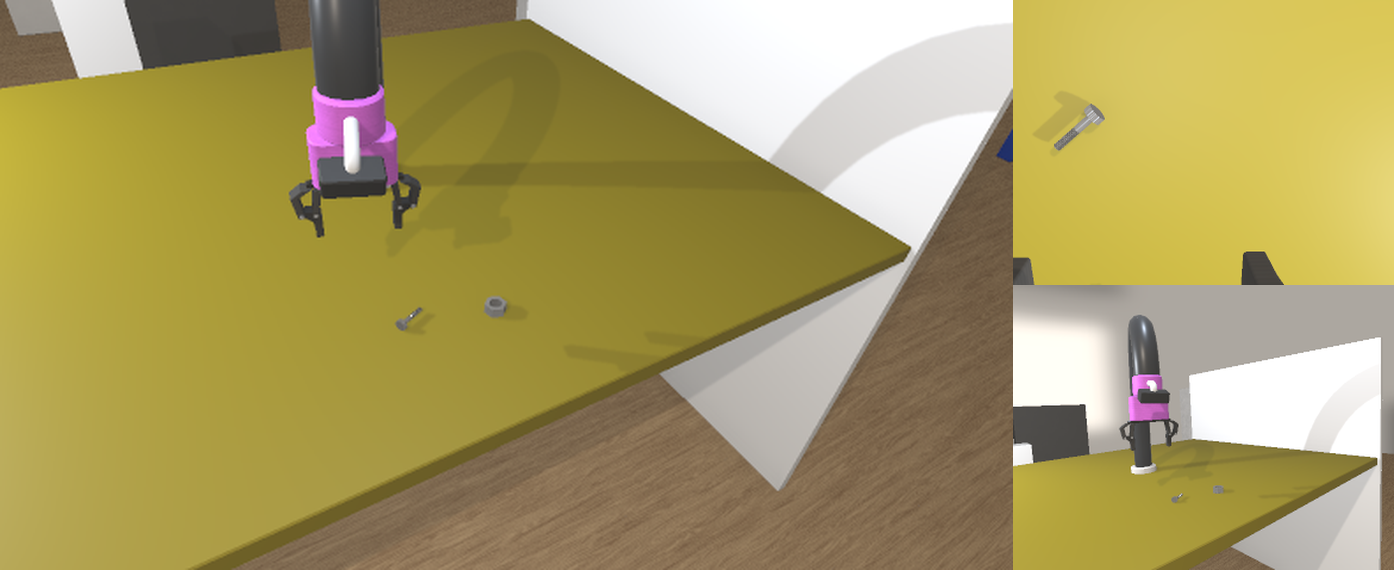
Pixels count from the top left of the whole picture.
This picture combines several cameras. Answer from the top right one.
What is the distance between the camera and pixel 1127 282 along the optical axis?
0.895ft

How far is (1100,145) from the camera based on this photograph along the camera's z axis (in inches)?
9.39

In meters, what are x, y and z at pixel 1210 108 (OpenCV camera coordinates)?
(0.005, -0.025, 0.241)

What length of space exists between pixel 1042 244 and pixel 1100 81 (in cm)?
14.1

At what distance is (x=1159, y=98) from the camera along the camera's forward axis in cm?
23.5

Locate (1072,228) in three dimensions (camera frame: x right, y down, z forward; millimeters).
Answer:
(-105, 69, 254)

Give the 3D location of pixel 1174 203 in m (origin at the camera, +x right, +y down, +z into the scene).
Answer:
(-0.023, 0.048, 0.258)

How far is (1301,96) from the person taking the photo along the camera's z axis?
247 mm

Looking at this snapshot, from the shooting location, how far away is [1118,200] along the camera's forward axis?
0.252m

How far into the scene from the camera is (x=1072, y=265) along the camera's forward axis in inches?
10.33

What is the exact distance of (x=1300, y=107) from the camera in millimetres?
249

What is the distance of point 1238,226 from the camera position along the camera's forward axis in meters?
0.270

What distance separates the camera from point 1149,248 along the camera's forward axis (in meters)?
0.267
